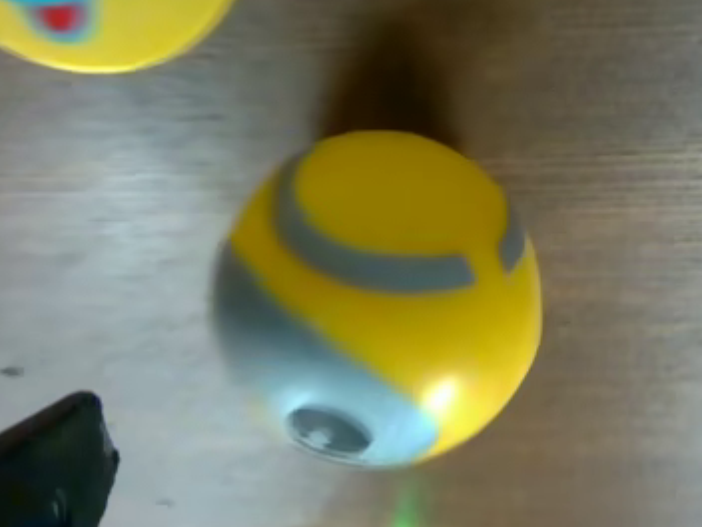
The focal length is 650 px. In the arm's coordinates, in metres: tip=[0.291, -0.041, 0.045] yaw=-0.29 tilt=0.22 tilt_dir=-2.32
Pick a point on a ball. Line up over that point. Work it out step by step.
Ball: at (377, 298)
Where the gripper would land: (420, 415)
Gap right in the image ~ -0.007 m
Gap up in the image ~ 0.016 m
Image right, in the arm's axes = (cos(yaw), sin(yaw)) = (cos(-0.29), sin(-0.29)) = (0.958, -0.286)
Image up, in the arm's axes = (-sin(yaw), cos(yaw)) = (0.286, 0.958)
Move = gap right * image right + gap up * image up = -0.007 * (0.958, -0.286) + 0.016 * (0.286, 0.958) = (-0.002, 0.017) m
New position = tip + move = (0.291, -0.041) + (-0.002, 0.017) = (0.289, -0.024) m
Distance to move = sqrt((-0.002)**2 + 0.017**2) = 0.017 m
Already lined up (within 0.02 m)? 0.017 < 0.02, so yes
